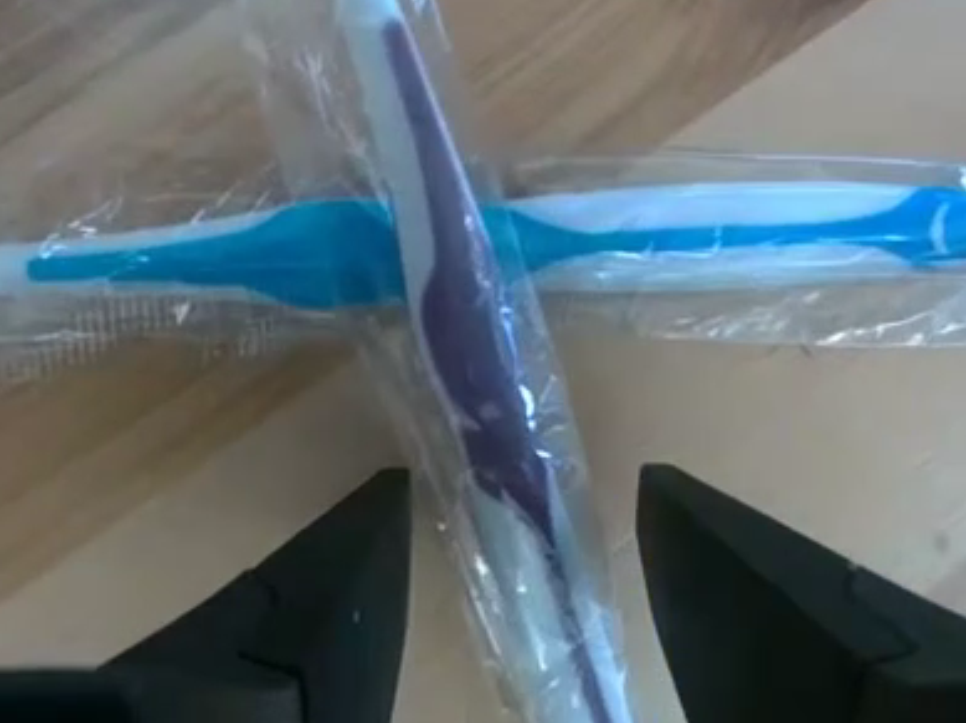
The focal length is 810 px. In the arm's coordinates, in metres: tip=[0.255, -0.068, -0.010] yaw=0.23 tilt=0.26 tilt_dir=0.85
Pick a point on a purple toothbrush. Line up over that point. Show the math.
Purple toothbrush: pixel (468, 329)
Where the gripper would land: (534, 488)
Offset right in the image ≈ -0.012 m
Offset up in the image ≈ 0.024 m
Image right, in the arm's axes = (cos(yaw), sin(yaw)) = (cos(0.23), sin(0.23)) = (0.974, 0.228)
Image up, in the arm's axes = (-sin(yaw), cos(yaw)) = (-0.228, 0.974)
Move = offset right · image right + offset up · image up = -0.012 · (0.974, 0.228) + 0.024 · (-0.228, 0.974) = (-0.017, 0.021) m
Target = tip + move = (0.255, -0.068) + (-0.017, 0.021) = (0.238, -0.047) m
Distance to move = √((-0.017)² + 0.021²) = 0.027 m
Lined up before the move (within 0.02 m)? 0.027 ≥ 0.02, so no
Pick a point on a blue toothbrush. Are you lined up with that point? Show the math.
Blue toothbrush: pixel (281, 259)
Where the gripper would land: (534, 488)
Offset right in the image ≈ -0.032 m
Offset up in the image ≈ 0.032 m
Image right, in the arm's axes = (cos(yaw), sin(yaw)) = (cos(0.23), sin(0.23)) = (0.974, 0.228)
Image up, in the arm's axes = (-sin(yaw), cos(yaw)) = (-0.228, 0.974)
Move = offset right · image right + offset up · image up = -0.032 · (0.974, 0.228) + 0.032 · (-0.228, 0.974) = (-0.038, 0.024) m
Target = tip + move = (0.255, -0.068) + (-0.038, 0.024) = (0.217, -0.044) m
Distance to move = √((-0.038)² + 0.024²) = 0.045 m
Lined up (within 0.02 m)? 0.045 ≥ 0.02, so no
